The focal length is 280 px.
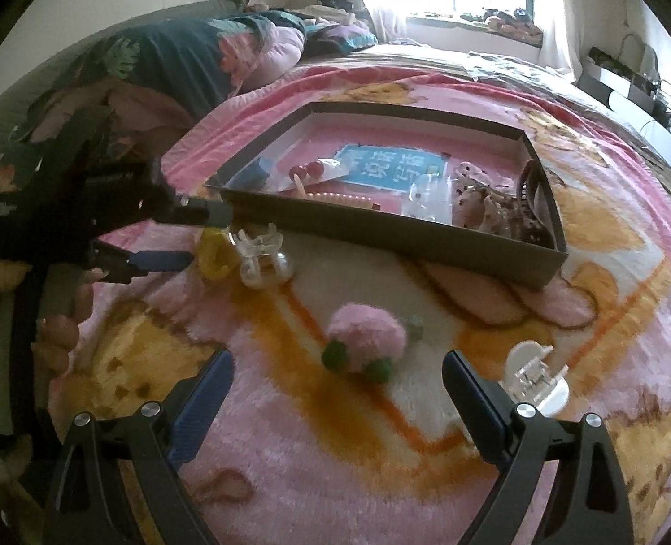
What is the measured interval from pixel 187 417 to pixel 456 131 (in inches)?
14.85

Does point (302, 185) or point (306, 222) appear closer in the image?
point (306, 222)

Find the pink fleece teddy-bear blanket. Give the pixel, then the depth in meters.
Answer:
(295, 476), 0.105 meters

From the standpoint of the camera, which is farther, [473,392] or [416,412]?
[416,412]

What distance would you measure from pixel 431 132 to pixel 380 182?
13.8 centimetres

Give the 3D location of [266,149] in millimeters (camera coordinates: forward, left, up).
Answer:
(295, 82, 145)

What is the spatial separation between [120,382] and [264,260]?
145 millimetres

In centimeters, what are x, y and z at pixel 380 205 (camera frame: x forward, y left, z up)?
(21.8, -3.6, 5.4)

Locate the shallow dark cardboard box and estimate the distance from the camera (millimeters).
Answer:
(385, 239), 188 millimeters

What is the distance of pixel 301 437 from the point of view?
11.9cm

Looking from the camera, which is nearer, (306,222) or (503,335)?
(503,335)

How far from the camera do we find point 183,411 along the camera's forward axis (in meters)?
0.068

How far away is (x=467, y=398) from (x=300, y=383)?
3.48 inches

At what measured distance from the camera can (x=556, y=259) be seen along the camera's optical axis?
0.448 ft

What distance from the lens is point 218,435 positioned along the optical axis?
0.391ft

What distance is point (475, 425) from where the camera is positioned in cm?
7.4

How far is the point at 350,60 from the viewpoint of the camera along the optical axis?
2.735 feet

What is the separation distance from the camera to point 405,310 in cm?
16.5

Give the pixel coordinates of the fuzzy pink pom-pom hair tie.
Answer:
(367, 337)

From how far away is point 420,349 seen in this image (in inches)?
5.78
